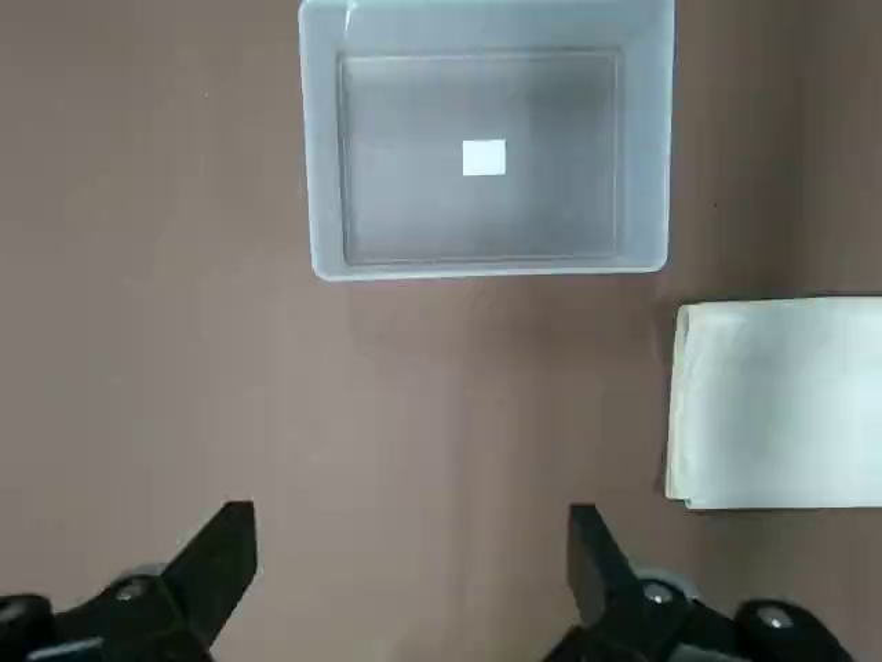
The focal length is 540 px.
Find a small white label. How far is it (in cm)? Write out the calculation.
Pixel: (483, 155)
Opposite edges: (463, 157), (505, 157)
Span in pixels = 505 - 463 = 42 px
Actual span ≈ 4.4 cm
Depth = focal length * actual span / span in pixels = 540 * 4.4 / 42 = 56.6 cm
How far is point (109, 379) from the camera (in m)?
0.604
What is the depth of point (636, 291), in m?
0.591
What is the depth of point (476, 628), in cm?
64.8
